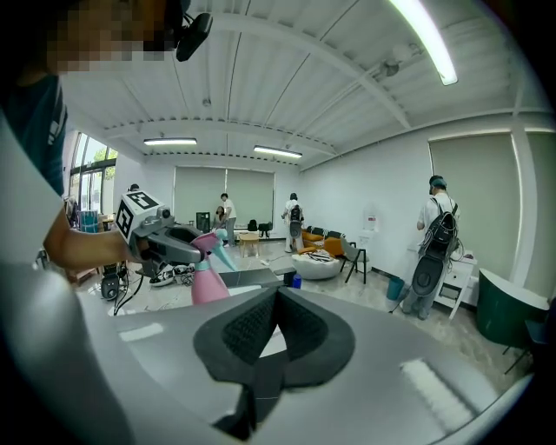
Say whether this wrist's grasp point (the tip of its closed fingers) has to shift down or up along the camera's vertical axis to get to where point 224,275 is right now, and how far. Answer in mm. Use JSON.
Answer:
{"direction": "down", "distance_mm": 328}

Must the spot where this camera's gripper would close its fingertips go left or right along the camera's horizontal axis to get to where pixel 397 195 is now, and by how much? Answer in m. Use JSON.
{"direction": "right", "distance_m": 2.409}

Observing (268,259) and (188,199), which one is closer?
(268,259)

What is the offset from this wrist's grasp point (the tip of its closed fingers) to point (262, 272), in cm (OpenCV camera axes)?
(-9.9, 32.4, 84.2)

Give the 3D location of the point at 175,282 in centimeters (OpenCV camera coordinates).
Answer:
(-174.4, 103.2, 182.7)

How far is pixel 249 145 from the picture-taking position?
3.502 m

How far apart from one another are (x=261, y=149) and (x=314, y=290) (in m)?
3.120

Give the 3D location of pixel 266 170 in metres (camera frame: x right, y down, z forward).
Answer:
(-0.412, -1.987, 4.857)

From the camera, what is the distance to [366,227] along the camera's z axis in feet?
8.391

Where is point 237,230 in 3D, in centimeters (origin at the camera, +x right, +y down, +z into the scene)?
(-150.2, 32.1, 489.2)

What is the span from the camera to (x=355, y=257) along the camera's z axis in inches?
81.12

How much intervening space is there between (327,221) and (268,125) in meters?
3.174

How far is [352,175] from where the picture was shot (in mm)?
3079

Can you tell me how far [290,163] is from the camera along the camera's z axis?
5.092 m

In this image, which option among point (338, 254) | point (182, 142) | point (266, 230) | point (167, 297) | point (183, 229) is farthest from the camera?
point (266, 230)

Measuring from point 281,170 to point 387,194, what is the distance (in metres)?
3.838

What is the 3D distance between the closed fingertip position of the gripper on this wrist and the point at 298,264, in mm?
2390

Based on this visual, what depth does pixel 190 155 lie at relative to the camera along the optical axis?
150.63 inches

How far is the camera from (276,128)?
2572 millimetres

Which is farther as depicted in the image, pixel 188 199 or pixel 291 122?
pixel 188 199

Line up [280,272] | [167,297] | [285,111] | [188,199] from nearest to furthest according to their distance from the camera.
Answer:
[280,272] < [167,297] < [285,111] < [188,199]

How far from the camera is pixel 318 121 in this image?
221.3 cm

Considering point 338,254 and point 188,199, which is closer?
point 338,254

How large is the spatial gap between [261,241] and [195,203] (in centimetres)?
282.6

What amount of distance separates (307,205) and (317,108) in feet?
11.462

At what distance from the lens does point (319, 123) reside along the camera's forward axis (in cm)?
229.6

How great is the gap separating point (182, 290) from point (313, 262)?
2207mm
